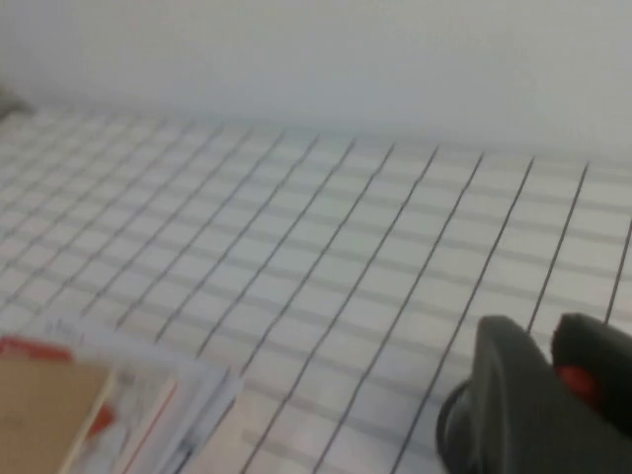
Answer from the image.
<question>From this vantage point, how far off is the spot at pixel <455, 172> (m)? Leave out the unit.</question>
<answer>0.623</answer>
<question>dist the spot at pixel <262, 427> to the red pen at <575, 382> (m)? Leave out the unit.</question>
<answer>0.365</answer>
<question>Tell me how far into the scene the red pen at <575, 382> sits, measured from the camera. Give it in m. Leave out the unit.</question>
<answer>0.111</answer>
